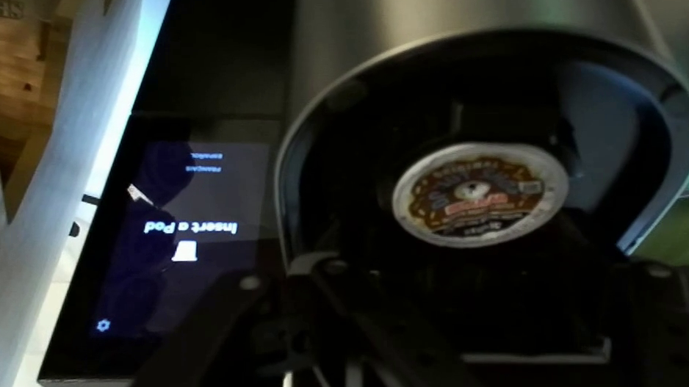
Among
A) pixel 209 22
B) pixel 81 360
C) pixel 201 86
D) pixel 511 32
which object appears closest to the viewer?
pixel 511 32

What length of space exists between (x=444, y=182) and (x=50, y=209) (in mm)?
219

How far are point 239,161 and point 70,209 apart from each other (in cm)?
15.2

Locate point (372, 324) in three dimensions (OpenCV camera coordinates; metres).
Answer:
(0.005, 0.023, 0.095)

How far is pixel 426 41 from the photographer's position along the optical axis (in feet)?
0.38

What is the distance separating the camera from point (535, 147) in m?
0.14

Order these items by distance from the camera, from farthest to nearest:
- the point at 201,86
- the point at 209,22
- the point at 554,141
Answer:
the point at 209,22 → the point at 201,86 → the point at 554,141

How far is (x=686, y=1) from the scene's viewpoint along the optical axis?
373 mm

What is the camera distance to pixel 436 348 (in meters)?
0.09

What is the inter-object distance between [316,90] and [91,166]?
0.29 metres

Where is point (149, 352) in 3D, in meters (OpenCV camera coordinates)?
(-0.067, 0.055, 0.190)

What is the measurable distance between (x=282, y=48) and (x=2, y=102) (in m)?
0.15

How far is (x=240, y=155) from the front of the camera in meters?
0.24

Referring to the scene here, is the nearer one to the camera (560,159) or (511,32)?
(511,32)

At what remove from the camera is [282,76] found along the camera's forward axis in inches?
10.89

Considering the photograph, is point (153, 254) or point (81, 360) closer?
point (81, 360)

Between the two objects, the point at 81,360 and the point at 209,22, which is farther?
the point at 209,22

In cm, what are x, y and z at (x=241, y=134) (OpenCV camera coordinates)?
(-4.8, -2.7, 25.2)

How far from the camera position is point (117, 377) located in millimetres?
185

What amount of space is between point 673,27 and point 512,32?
324 millimetres

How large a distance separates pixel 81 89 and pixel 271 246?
144mm

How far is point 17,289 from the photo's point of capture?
0.823ft

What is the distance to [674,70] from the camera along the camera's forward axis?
119mm
